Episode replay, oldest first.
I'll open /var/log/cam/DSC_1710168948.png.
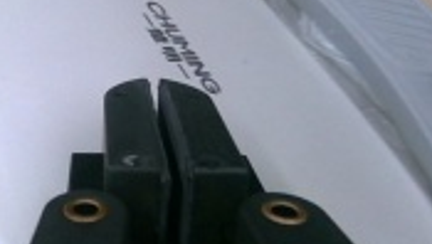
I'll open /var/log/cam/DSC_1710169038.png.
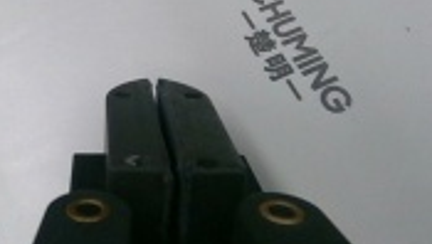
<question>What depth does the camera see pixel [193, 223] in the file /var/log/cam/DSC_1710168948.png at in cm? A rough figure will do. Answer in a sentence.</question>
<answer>I'd say 8 cm.</answer>
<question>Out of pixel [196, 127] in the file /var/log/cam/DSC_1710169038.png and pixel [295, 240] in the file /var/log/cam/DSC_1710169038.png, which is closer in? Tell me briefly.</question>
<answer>Going with pixel [295, 240] in the file /var/log/cam/DSC_1710169038.png.</answer>
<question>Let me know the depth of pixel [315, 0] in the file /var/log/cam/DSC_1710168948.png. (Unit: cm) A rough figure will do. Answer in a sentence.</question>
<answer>It's 20 cm away.</answer>
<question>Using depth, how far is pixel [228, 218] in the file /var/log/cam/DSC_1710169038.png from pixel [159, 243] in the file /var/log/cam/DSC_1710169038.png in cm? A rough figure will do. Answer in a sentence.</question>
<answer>It's about 1 cm.</answer>
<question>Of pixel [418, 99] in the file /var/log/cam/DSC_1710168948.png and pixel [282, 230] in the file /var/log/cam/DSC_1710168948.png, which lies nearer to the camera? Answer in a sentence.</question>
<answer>Pixel [282, 230] in the file /var/log/cam/DSC_1710168948.png is closer.</answer>
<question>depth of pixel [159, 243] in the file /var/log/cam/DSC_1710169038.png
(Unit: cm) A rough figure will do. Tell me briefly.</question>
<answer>About 8 cm.</answer>
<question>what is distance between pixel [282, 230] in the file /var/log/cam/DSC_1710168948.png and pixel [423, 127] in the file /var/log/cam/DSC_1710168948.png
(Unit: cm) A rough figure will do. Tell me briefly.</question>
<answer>Just about 12 cm.</answer>
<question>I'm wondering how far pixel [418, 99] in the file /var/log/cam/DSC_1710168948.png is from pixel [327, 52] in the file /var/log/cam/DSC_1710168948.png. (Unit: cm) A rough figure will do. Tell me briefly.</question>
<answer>~4 cm</answer>
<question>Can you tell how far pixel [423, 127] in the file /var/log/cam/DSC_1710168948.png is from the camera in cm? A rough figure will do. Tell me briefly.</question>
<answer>Roughly 18 cm.</answer>
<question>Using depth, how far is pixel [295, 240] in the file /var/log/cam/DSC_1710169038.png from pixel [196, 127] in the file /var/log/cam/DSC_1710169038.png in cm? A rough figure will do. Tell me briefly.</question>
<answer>3 cm</answer>
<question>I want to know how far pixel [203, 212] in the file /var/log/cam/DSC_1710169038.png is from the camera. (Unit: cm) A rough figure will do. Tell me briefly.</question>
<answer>8 cm from the camera.</answer>
